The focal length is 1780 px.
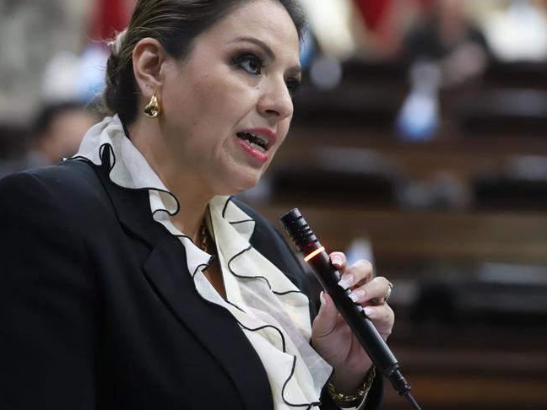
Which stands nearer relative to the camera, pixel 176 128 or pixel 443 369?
pixel 176 128

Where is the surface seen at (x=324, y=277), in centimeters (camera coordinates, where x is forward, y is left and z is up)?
(212, -6, -9)

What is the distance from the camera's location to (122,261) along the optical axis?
80.0 inches

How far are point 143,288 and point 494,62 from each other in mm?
8174

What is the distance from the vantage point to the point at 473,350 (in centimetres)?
350

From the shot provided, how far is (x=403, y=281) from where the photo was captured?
560 centimetres

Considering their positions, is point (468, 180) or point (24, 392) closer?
point (24, 392)

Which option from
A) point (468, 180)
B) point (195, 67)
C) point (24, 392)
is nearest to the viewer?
point (24, 392)

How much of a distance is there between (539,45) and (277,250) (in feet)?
42.6

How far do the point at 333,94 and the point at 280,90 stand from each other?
19.6 feet

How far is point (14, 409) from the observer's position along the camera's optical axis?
1762 millimetres

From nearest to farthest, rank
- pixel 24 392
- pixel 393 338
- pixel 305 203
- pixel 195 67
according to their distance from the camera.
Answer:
pixel 24 392
pixel 195 67
pixel 393 338
pixel 305 203

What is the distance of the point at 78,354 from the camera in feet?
6.15

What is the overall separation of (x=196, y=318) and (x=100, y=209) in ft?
0.55

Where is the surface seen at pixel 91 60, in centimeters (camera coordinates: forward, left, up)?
(1107, 113, 90)

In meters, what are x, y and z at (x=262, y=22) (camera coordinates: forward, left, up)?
(2.24, 0.01, 0.23)

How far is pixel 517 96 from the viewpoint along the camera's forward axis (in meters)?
9.40

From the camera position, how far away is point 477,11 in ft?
54.3

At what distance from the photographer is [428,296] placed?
379 centimetres

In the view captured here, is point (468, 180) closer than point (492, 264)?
No

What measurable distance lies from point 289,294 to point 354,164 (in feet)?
12.7

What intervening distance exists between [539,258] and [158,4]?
4.19 m

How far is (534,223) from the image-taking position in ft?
20.3
